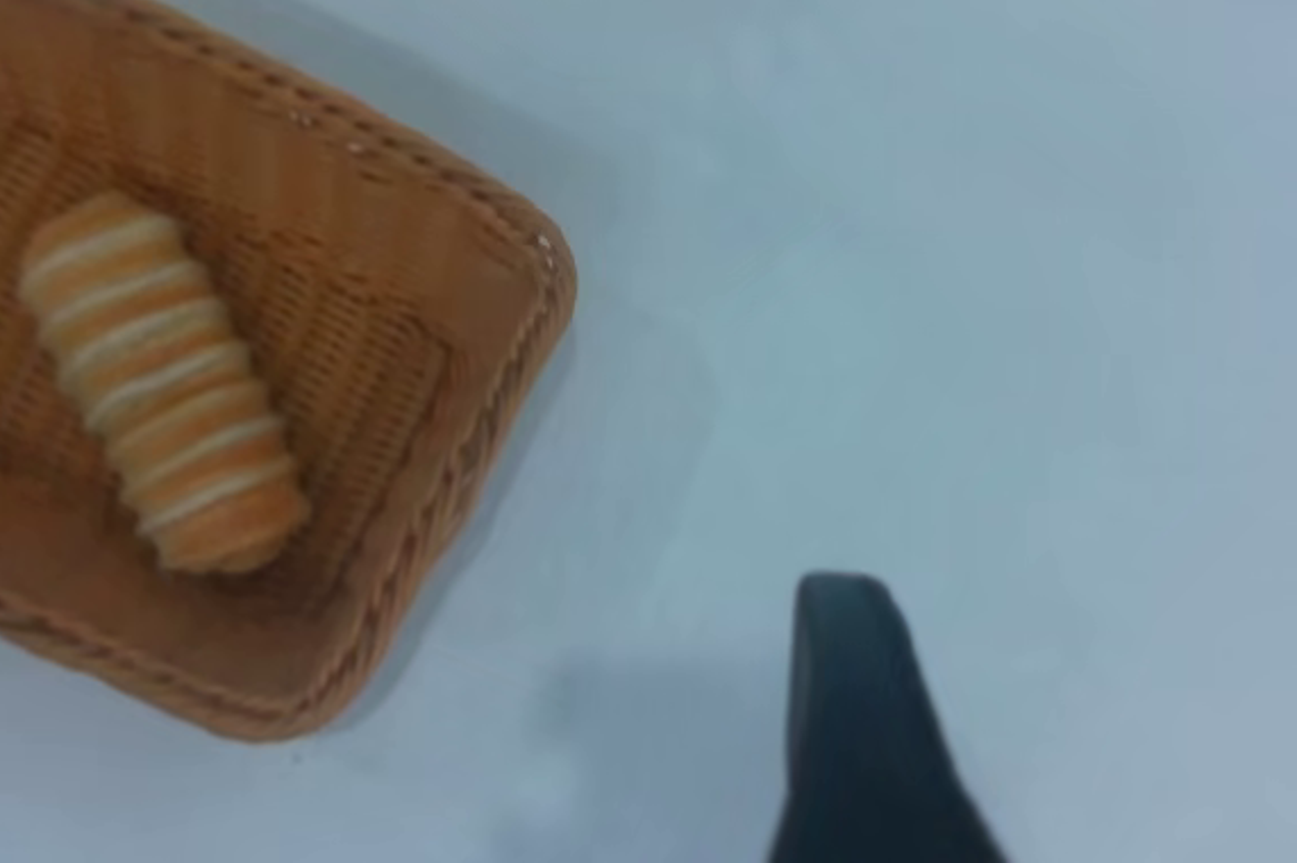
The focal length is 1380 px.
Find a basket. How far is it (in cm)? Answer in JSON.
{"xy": [400, 294], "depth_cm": 54.4}
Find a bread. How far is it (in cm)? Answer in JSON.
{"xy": [153, 364], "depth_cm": 49.5}
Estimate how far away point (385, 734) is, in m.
0.52
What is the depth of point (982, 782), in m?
0.53
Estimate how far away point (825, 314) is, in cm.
57.3
